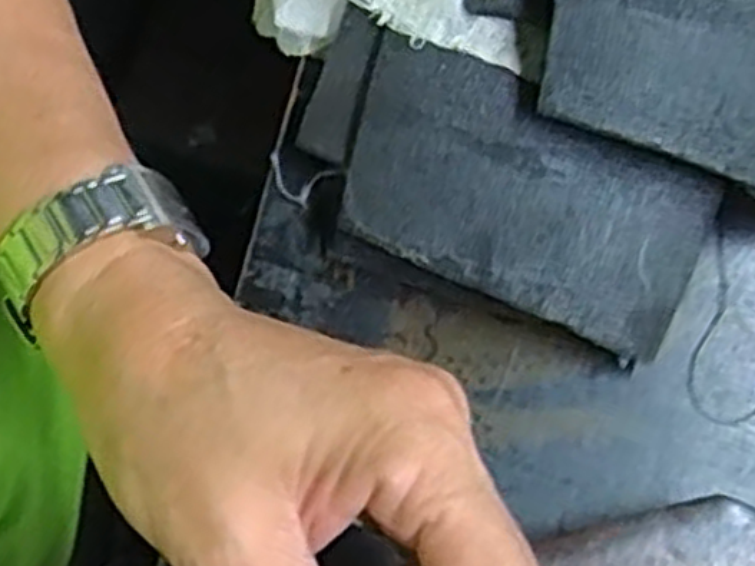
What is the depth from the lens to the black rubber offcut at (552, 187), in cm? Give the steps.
Edge pixels: (357, 117), (692, 274)
True span across the line of sight ≈ 11.1 cm
Span in pixels = √((692 − 357)² + (274 − 117)²) = 370 px
Focal length ≈ 990 px
Depth = focal length × true span / span in pixels = 990 × 11.1 / 370 = 29.7 cm
